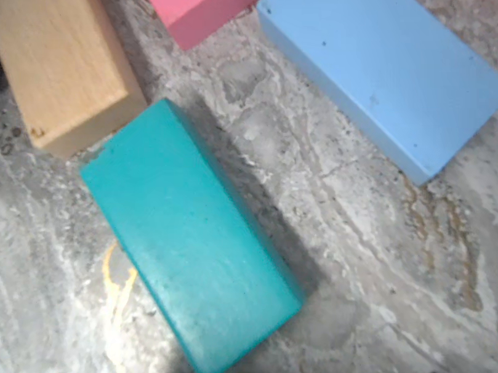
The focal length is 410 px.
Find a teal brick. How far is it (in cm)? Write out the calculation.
Pixel: (190, 234)
Opposite edges: (117, 133), (258, 344)
Size in pixels = sqrt((258 - 117)^2 + (344 - 133)^2) = 254 px
Actual size ≈ 5.9 cm
Depth = focal length * actual size / size in pixels = 410 * 5.9 / 254 = 9.5 cm
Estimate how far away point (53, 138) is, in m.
0.110
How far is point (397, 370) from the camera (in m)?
0.102
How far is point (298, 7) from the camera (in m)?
0.105
